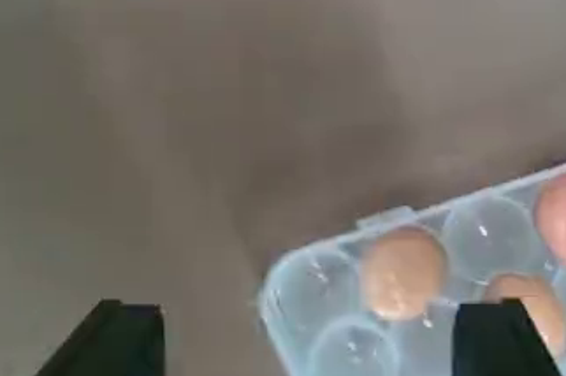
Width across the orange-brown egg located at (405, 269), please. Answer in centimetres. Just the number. 4.4
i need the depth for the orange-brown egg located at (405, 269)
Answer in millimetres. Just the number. 341
